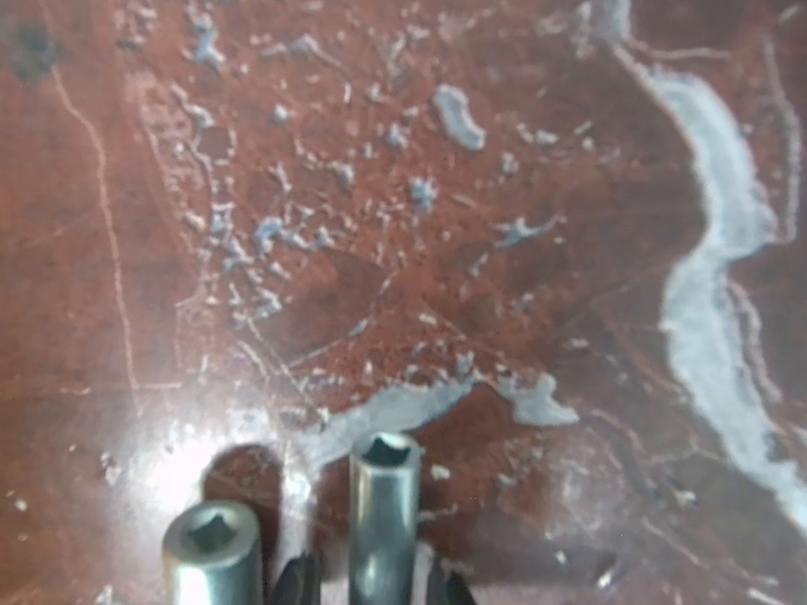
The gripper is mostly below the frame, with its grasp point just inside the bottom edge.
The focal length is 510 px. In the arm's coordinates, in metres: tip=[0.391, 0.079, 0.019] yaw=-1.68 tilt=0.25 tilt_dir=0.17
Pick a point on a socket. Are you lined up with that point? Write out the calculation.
Socket: at (383, 570)
Going straight down, the gripper lands at: (370, 584)
Gap right in the picture ≈ 0.002 m
Gap up in the picture ≈ 0.008 m
Picture right, in the arm's axes = (cos(yaw), sin(yaw)) = (cos(-1.68), sin(-1.68)) = (-0.109, -0.994)
Picture up, in the arm's axes = (-sin(yaw), cos(yaw)) = (0.994, -0.109)
Move = gap right × picture right + gap up × picture up = 0.002 × (-0.109, -0.994) + 0.008 × (0.994, -0.109) = (0.008, -0.003) m
Target = tip + move = (0.391, 0.079) + (0.008, -0.003) = (0.399, 0.076) m
Distance to move = √(0.008² + (-0.003)²) = 0.009 m
Lined up (within 0.02 m)? 0.009 < 0.02, so yes
